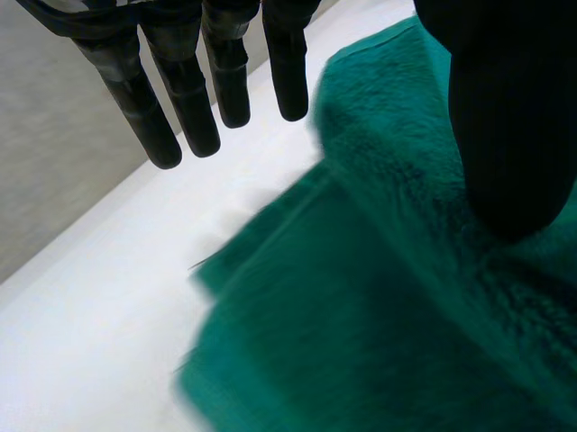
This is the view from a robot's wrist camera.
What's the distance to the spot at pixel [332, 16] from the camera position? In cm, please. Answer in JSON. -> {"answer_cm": 65.4}
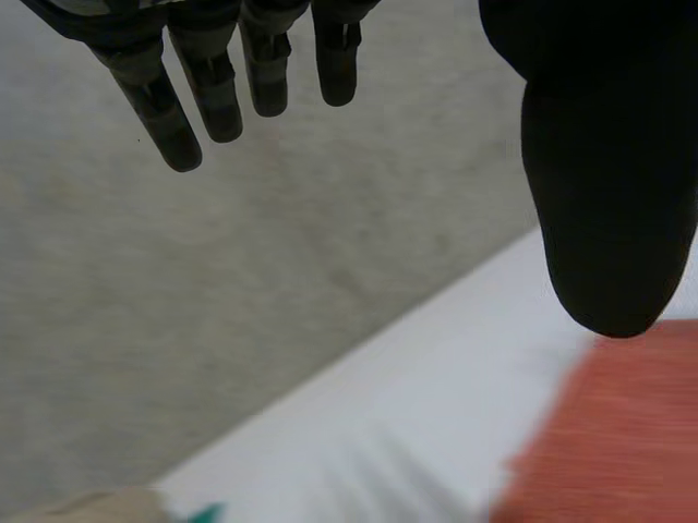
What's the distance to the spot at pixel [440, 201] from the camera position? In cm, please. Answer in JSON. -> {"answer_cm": 72.7}
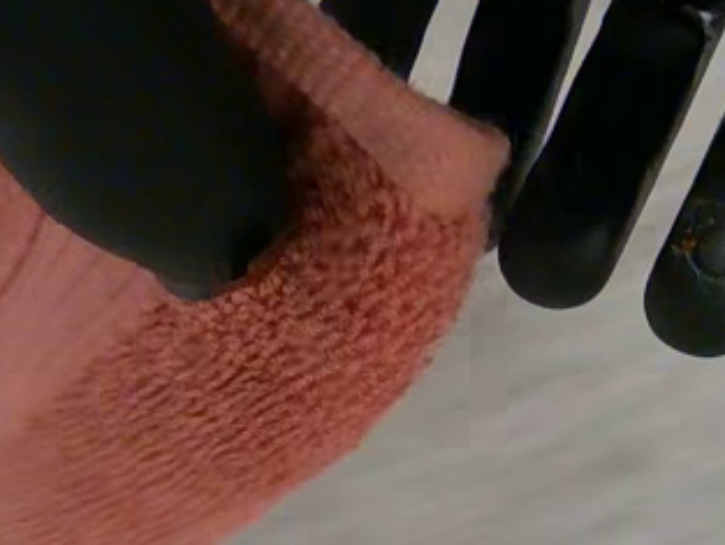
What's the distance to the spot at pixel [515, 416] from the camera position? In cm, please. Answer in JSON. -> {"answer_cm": 56.1}
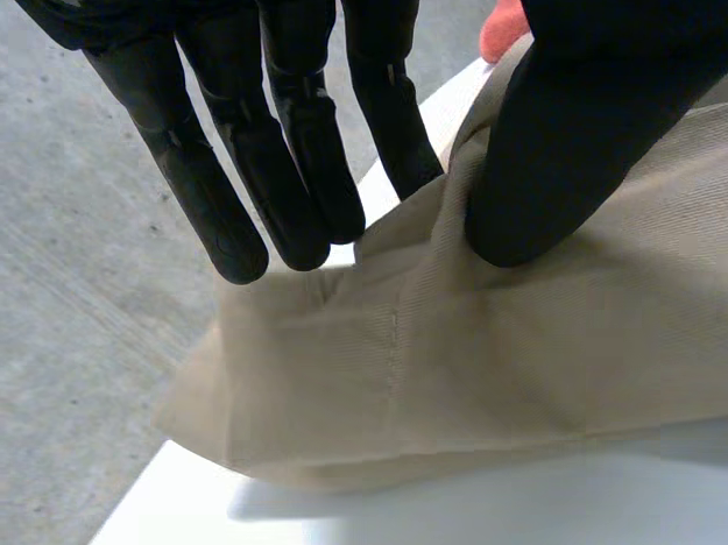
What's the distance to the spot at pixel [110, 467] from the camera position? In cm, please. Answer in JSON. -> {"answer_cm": 40.7}
